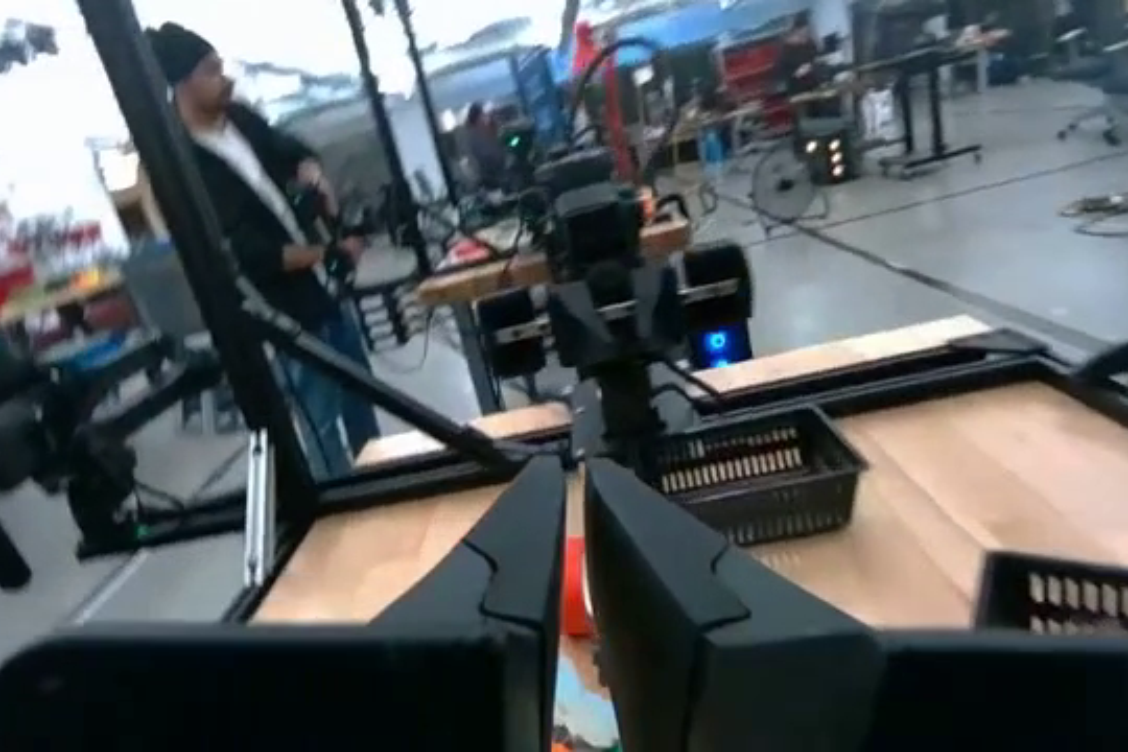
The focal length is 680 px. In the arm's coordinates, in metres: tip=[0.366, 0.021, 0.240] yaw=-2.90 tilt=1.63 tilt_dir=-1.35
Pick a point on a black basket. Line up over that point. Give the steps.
Black basket: at (765, 502)
Spot straight below the gripper: below the picture
Offset right in the picture ≈ 0.113 m
Offset up in the picture ≈ 0.326 m
Picture right, in the arm's axes = (cos(yaw), sin(yaw)) = (cos(-2.90), sin(-2.90)) = (-0.971, -0.239)
Picture up, in the arm's axes = (-sin(yaw), cos(yaw)) = (0.239, -0.971)
Move = offset right * picture right + offset up * picture up = 0.113 * (-0.971, -0.239) + 0.326 * (0.239, -0.971) = (-0.032, -0.344) m
Goal = tip + move = (0.366, 0.021) + (-0.032, -0.344) = (0.334, -0.323) m
Length of the move = sqrt((-0.032)^2 + (-0.344)^2) = 0.345 m
Lined up before moving (within 0.02 m)? 0.345 >= 0.02, so no
